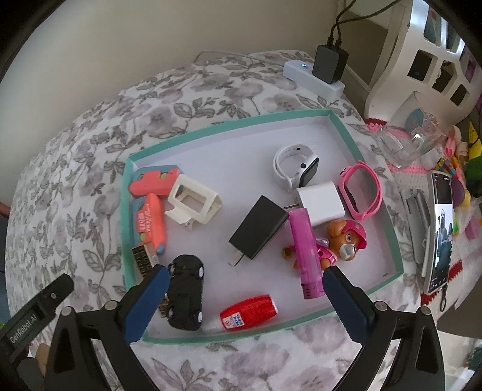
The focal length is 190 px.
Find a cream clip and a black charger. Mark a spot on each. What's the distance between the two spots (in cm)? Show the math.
Cream clip: at (193, 201), depth ≈ 20.1 cm
Black charger: at (259, 232), depth ≈ 15.5 cm
Gap in the image plane ≈ 7.5 cm
Depth gap = 20.1 - 15.5 = 4.6 cm
Total distance = √(gap in the image plane² + depth gap²) = √(7.5² + 4.6²) = 8.8 cm
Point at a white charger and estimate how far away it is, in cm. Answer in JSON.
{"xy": [321, 201], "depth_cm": 17.1}
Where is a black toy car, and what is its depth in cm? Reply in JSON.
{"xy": [185, 296], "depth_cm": 15.4}
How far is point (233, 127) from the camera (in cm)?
21.9
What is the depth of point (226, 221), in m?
0.201
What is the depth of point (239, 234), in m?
0.157
